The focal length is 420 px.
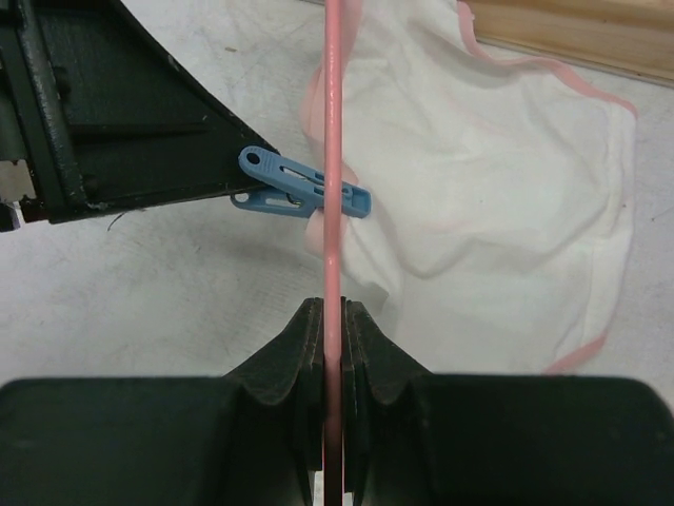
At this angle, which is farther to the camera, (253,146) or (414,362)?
(253,146)

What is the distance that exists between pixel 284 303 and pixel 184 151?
0.138 meters

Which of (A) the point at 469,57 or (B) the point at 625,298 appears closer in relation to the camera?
(B) the point at 625,298

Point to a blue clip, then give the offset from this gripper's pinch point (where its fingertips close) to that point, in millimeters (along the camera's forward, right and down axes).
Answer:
(300, 188), offset (8, -10, -43)

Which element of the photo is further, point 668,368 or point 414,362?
point 668,368

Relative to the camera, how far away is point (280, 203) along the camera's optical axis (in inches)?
7.18

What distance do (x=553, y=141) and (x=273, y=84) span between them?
0.202m

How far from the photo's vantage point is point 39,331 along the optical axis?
274 millimetres

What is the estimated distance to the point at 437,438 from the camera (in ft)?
0.100

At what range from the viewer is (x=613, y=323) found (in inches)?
9.00

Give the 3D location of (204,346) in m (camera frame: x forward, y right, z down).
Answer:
(0.256, -0.080, 0.058)

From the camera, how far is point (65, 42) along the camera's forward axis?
11.2 centimetres

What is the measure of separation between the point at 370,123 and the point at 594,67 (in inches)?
6.18

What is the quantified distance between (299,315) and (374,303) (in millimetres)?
133

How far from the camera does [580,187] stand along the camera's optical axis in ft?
0.838

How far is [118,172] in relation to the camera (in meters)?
0.123

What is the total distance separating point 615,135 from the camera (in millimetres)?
262

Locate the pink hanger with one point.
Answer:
[334,158]

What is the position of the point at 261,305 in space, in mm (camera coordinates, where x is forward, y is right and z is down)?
(259, -46, 33)
